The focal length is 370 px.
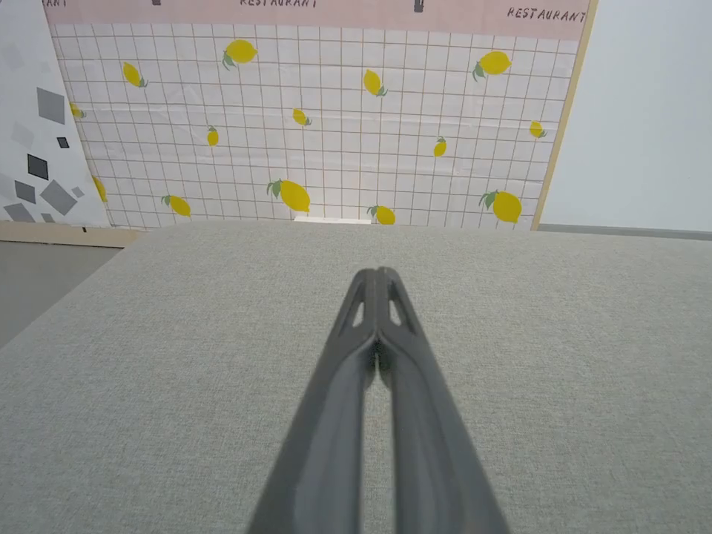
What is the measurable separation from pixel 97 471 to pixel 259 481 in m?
0.101

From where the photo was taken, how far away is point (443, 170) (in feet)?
3.117

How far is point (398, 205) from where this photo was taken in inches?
39.77

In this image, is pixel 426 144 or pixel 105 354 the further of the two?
pixel 426 144

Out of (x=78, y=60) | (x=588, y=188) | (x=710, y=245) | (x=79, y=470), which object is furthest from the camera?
(x=588, y=188)

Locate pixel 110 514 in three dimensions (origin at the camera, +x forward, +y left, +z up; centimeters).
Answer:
(19.9, 13.6, -13.7)

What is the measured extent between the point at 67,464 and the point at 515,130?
39.18 inches

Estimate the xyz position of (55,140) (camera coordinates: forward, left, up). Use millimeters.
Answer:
(973, 829, 350)

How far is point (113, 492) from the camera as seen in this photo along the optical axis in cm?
20.9

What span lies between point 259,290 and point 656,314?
0.376m

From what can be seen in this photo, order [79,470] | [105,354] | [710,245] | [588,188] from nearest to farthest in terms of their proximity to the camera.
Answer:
[79,470]
[105,354]
[710,245]
[588,188]

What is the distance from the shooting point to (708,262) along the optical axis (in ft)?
1.402

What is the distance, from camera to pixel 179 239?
47.2 centimetres

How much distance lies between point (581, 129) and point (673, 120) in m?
0.267

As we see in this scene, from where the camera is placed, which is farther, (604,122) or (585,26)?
(604,122)

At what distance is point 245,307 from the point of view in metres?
0.335

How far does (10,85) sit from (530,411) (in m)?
1.335

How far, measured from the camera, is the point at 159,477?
0.215m

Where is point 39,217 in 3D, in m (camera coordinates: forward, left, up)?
(1.125, 1.002, 0.156)

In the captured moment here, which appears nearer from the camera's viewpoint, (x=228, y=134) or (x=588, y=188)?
(x=228, y=134)

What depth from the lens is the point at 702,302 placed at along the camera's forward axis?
0.342 m

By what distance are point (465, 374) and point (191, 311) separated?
0.244m

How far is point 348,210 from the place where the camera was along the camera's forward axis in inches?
40.48
